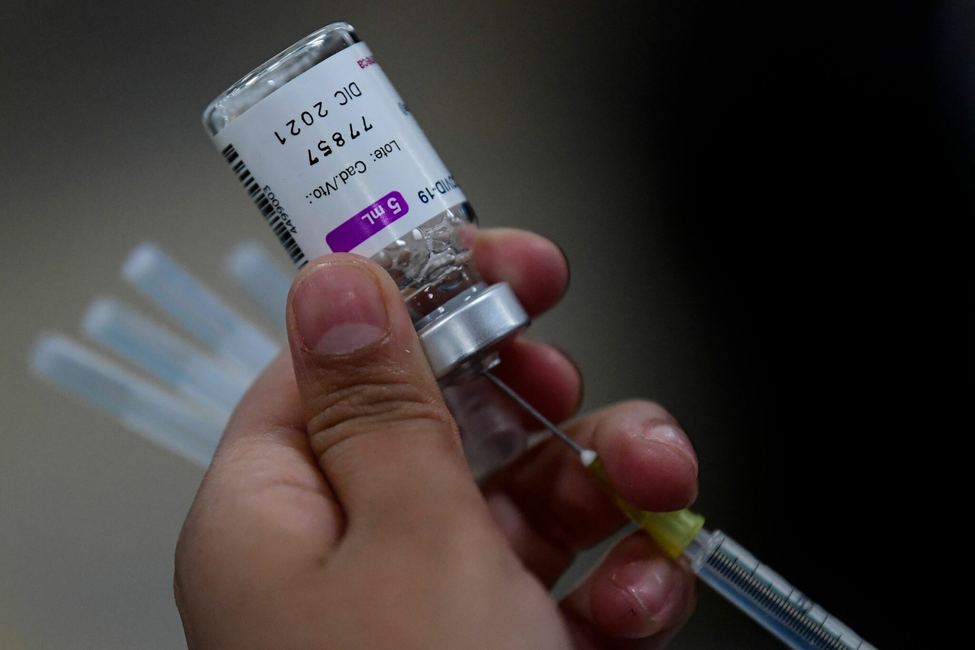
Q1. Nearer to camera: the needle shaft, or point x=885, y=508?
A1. the needle shaft

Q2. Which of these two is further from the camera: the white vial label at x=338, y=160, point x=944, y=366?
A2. point x=944, y=366

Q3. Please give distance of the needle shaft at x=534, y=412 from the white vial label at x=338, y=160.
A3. 4.6 centimetres

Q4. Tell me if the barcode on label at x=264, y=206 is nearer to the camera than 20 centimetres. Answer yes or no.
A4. yes

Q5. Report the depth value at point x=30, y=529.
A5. 18.4 centimetres

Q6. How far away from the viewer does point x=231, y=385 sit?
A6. 18.1 centimetres

